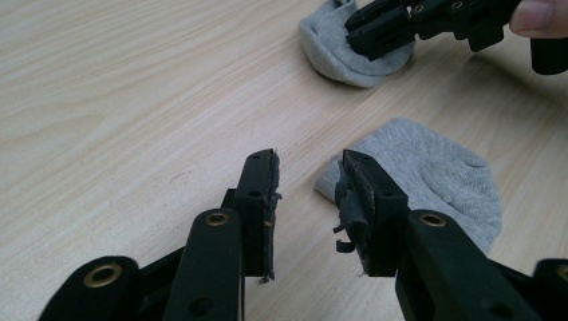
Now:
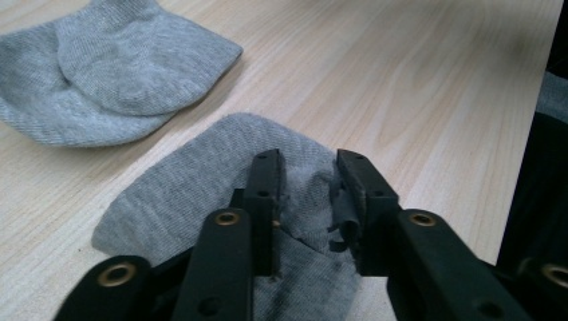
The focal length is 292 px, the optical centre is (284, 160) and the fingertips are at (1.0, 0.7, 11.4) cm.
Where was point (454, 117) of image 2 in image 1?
[548, 148]
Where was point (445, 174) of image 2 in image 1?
[541, 188]
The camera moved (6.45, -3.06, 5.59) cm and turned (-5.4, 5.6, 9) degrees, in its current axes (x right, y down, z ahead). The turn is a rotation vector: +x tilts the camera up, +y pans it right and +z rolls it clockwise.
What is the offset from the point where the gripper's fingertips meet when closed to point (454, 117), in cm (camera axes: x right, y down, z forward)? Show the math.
In image 1: (548, 148)
Lens distortion: small
With the camera's turn undone = (548, 148) rotated by (5.4, -5.6, -9) degrees = (497, 86)
Disparity in x = 497 - 454 = 43 px
Pixels from centre = 497 - 284 = 213 px
Depth = (focal length * move right - pixels from centre * move ahead) / disparity = (292 * 6.45 - 213 * 5.59) / 43 = (1883.4 - 1190.67) / 43 = 692.73 / 43 = 16.1 cm
Right of the camera = (x - centre x) * depth / focal length = (454 - 284) * 16.1 / 292 = 9.4 cm
Down from the camera = (y - centre y) * depth / focal length = (117 - 160) * 16.1 / 292 = -2.4 cm
From the fingertips = (right, down, depth) - fingertips = (9.4, -2.4, 16.1) - (1.0, 0.7, 11.4) = (8.4, -3.1, 4.7) cm
Is that point where the fingertips would close? no
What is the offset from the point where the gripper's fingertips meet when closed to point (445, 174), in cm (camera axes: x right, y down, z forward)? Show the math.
In image 1: (541, 188)
Lens distortion: small
With the camera's turn undone = (541, 188) rotated by (5.4, -5.6, -9) degrees = (494, 124)
Disparity in y = 124 - 174 = -50 px
Pixels from centre = 124 - 160 = -36 px
Depth = (focal length * move down - pixels from centre * move ahead) / disparity = (292 * (-3.06) - (-36) * 5.59) / (-50) = (-893.52 - (-201.24)) / (-50) = -692.28 / (-50) = 13.8 cm
Right of the camera = (x - centre x) * depth / focal length = (445 - 284) * 13.8 / 292 = 7.6 cm
Down from the camera = (y - centre y) * depth / focal length = (174 - 160) * 13.8 / 292 = 0.7 cm
From the fingertips = (right, down, depth) - fingertips = (7.6, 0.7, 13.8) - (1.0, 0.7, 11.4) = (6.6, 0.0, 2.4) cm
Is that point where the fingertips would close? no
